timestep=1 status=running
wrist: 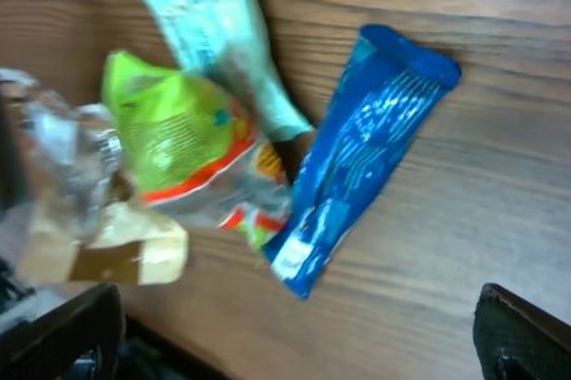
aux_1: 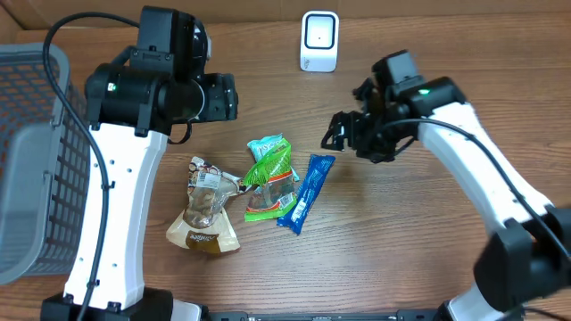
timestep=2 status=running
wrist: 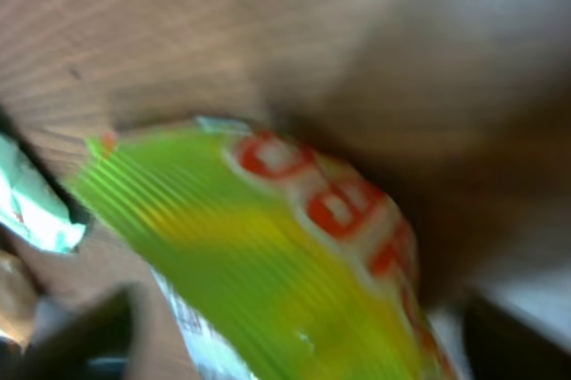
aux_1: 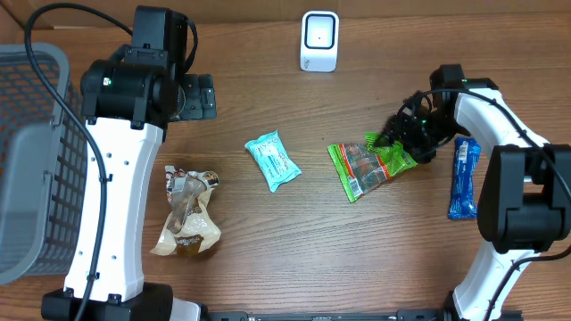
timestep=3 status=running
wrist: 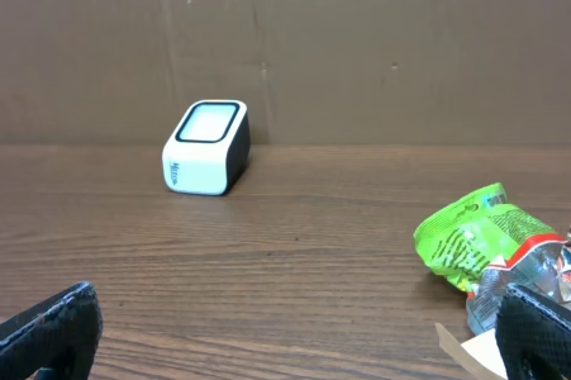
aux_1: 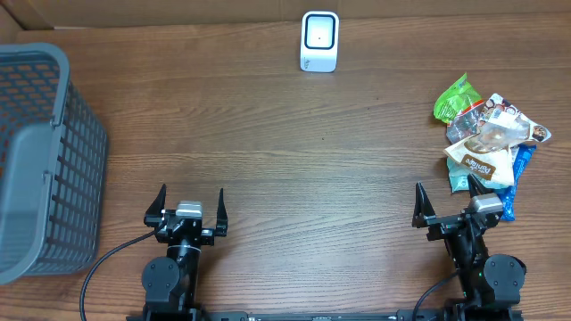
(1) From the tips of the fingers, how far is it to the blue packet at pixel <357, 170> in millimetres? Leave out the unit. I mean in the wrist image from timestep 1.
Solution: 127
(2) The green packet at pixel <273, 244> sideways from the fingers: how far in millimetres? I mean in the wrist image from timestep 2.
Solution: left by 4
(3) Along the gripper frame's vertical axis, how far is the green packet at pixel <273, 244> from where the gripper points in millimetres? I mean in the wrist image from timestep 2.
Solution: up by 22
